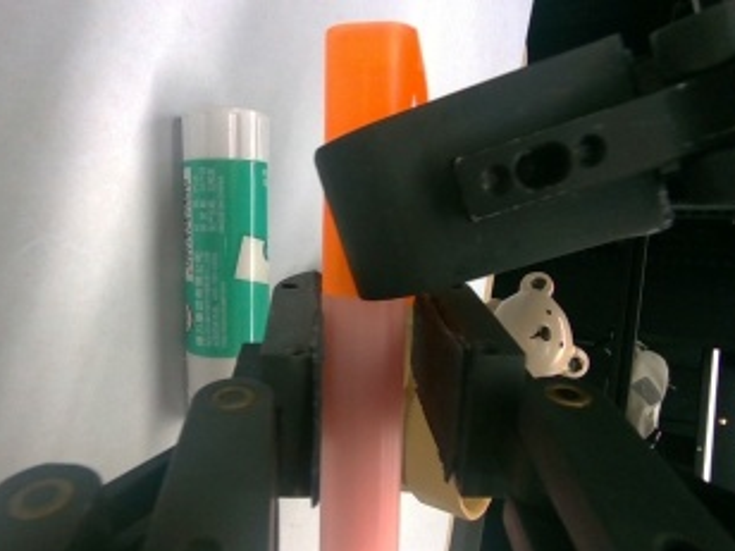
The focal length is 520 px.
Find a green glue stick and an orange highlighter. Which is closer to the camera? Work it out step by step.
Green glue stick: at (225, 134), depth ≈ 14.0 cm
Orange highlighter: at (375, 87), depth ≈ 7.6 cm
Depths: 7.6 < 14.0
Closer: orange highlighter
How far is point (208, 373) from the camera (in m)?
0.149
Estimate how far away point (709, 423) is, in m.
1.321
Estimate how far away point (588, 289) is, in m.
1.548
